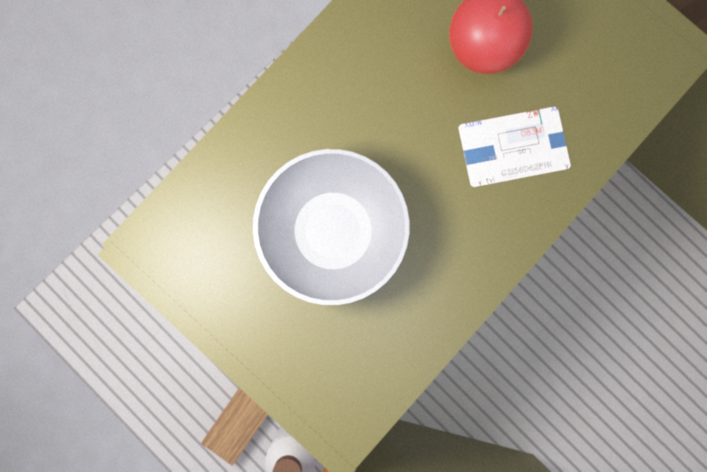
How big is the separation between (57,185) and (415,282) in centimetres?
139.8

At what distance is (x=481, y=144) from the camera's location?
1.533 feet

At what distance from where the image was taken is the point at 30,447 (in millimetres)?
1481

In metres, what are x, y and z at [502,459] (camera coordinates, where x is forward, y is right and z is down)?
(0.622, 0.168, 0.252)

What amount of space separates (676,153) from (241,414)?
23.12 inches

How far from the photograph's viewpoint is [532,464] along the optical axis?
63.3 centimetres

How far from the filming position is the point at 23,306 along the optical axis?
27.55 inches

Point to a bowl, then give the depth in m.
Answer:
(331, 226), 0.458 m

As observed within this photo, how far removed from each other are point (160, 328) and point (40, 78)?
3.963 ft

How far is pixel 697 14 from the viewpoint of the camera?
2.153 ft

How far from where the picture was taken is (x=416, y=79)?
1.549 ft

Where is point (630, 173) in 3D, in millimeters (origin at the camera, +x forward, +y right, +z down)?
(717, 360, -81)

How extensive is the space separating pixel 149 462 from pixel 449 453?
116.1cm

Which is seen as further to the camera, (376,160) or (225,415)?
(225,415)

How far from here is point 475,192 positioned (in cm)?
46.5

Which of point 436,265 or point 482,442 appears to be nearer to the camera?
point 436,265

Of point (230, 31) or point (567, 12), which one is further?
point (230, 31)

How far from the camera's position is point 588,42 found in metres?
0.47
